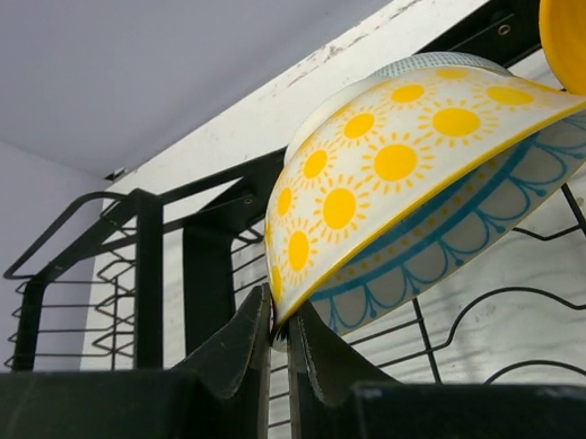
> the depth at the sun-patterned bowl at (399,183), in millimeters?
96 millimeters
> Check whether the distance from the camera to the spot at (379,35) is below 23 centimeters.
no
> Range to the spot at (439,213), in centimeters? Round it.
18 centimeters
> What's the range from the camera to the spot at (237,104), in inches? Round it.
19 inches
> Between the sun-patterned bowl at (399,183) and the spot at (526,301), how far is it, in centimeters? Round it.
17 centimeters
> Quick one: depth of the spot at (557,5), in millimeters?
172 millimeters
